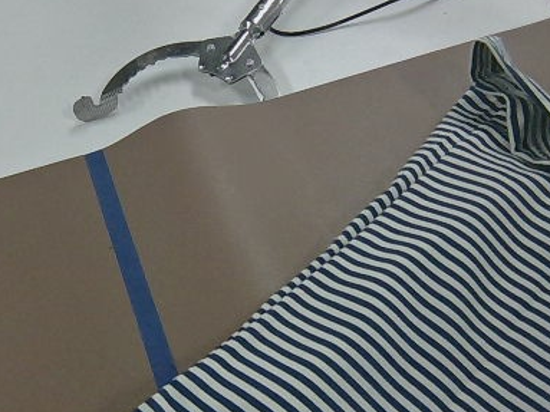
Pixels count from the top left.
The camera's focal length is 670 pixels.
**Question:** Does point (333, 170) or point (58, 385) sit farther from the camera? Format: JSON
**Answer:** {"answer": "point (333, 170)"}

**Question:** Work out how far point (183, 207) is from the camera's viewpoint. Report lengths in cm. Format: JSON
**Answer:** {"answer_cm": 32.6}

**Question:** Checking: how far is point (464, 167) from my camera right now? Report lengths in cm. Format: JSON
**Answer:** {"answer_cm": 33.8}

